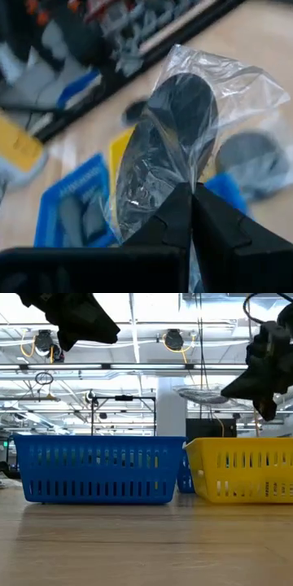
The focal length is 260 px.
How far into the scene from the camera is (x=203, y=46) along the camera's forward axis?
54.7 centimetres

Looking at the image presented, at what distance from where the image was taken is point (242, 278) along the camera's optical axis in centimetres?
5.1

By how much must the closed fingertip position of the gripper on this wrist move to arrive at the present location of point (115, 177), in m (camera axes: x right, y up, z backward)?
(-0.055, -0.018, -0.220)

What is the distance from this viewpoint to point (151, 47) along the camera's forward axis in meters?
0.672

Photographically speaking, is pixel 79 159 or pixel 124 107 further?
pixel 124 107

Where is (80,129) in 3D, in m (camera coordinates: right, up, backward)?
(-0.154, 0.039, -0.627)

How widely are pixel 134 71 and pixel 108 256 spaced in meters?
0.628

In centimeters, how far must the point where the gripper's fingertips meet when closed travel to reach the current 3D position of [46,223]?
30.5

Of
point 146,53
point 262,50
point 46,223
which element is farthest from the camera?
point 146,53

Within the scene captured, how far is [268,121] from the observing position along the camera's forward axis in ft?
1.016

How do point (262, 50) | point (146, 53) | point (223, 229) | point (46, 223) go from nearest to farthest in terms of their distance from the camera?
point (223, 229) → point (46, 223) → point (262, 50) → point (146, 53)

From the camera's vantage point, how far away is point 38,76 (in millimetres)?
4276

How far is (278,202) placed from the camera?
0.244 metres

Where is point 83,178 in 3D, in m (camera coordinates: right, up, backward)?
(-0.093, -0.048, -0.396)

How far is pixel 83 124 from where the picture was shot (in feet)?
2.098

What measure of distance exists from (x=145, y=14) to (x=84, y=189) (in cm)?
197.3

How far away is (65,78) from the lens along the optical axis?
3754 millimetres

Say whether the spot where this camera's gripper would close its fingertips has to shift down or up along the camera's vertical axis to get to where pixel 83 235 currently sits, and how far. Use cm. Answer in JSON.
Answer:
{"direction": "down", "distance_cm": 8.9}

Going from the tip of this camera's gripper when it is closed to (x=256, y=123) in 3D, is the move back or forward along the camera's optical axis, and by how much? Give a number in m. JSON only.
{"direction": "forward", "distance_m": 0.211}

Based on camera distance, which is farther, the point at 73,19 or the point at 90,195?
the point at 73,19

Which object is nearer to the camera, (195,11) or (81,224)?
(81,224)

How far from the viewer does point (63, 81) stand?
12.347 ft

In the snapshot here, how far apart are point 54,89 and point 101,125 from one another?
3.433 metres

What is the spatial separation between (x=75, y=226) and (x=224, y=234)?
0.993ft

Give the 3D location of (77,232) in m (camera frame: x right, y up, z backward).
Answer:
(-0.084, -0.105, -0.328)

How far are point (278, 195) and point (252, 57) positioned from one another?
266 millimetres
